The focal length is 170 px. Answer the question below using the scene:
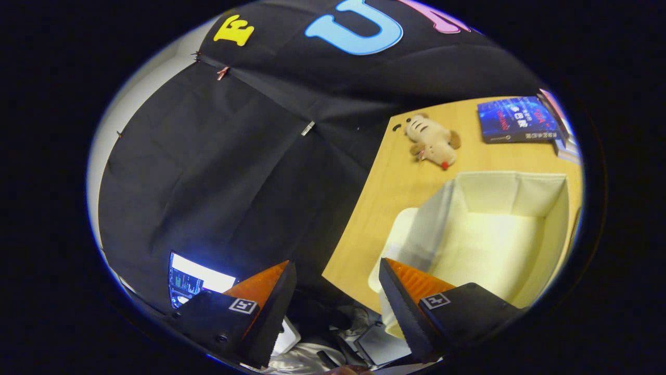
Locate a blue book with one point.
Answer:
(517, 121)

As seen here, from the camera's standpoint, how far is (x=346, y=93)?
2.395 feet

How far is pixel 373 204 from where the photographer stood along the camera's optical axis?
55.5 cm

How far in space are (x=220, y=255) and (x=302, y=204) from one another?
0.571 metres

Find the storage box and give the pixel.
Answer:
(494,229)

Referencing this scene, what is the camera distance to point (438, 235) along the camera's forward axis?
0.199 m

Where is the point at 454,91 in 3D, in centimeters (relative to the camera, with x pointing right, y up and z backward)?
(47.4, 47.6, -43.6)

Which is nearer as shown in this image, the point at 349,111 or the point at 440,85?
the point at 440,85

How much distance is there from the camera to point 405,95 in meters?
0.601

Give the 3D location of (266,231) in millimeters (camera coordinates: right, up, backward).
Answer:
(-375, -226, -831)

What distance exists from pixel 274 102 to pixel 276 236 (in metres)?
0.884

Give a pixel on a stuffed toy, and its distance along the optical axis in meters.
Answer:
(432, 140), 0.399 meters

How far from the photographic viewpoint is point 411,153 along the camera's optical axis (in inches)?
19.00

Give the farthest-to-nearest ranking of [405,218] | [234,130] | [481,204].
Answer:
[234,130] → [405,218] → [481,204]

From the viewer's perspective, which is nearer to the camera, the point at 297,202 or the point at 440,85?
the point at 440,85

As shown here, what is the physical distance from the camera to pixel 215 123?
2.204 feet

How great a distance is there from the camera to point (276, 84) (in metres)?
0.743

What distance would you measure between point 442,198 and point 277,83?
1.025 m

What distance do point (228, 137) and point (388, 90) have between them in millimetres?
838

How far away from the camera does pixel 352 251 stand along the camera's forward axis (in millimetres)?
499
